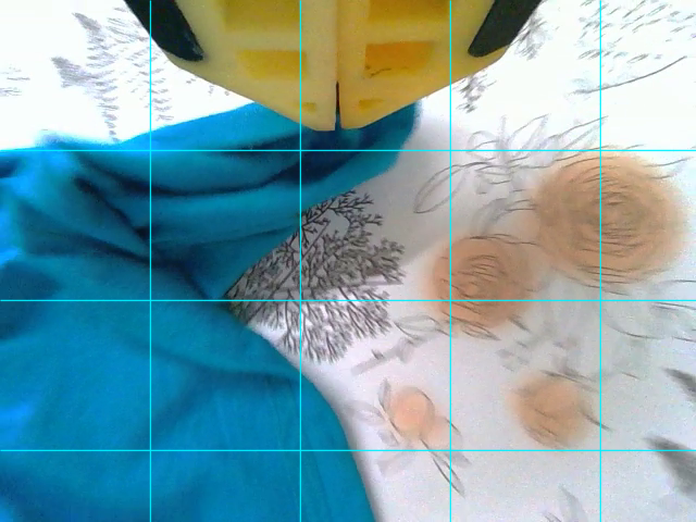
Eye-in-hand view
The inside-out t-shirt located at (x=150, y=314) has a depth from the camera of 12.5 centimetres.
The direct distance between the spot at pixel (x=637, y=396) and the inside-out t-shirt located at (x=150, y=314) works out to 13.9 centimetres.
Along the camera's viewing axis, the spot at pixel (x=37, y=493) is 12.1 centimetres out.
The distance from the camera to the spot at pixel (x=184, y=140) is 13.3 centimetres.
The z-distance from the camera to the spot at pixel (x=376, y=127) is 12.9 centimetres.
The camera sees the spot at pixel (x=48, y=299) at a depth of 13.0 centimetres.
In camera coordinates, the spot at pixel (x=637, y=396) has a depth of 11.3 centimetres.
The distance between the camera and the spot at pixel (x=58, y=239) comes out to 12.8 centimetres.
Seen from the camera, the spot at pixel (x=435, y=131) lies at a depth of 13.3 centimetres.
